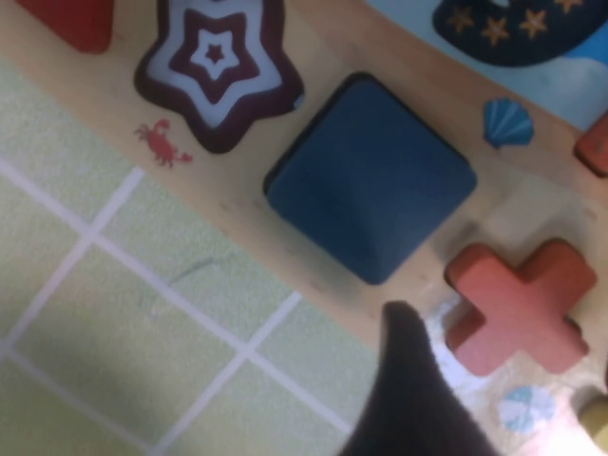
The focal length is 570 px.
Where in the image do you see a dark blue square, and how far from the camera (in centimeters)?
(370, 175), 13.1 centimeters

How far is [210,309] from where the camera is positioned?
0.154 m

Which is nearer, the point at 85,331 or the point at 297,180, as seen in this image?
the point at 297,180

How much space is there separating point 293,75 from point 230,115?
0.057ft

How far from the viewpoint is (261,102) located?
134mm

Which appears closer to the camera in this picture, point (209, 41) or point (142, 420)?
point (209, 41)

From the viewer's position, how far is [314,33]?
130 mm

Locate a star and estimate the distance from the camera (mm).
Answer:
[219,57], 132 mm

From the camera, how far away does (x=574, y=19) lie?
0.124 meters

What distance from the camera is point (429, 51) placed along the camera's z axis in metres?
0.128

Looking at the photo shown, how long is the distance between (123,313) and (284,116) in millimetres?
69

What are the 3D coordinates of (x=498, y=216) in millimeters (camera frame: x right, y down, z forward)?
(48, -4, 138)

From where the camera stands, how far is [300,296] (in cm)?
15.1

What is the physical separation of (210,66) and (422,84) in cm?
4.9

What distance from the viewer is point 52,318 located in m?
0.158

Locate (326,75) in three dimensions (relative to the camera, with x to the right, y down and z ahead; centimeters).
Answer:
(0.7, -3.6, 13.1)

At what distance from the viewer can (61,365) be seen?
0.160 metres

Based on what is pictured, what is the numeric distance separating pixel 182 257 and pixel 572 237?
9.7cm
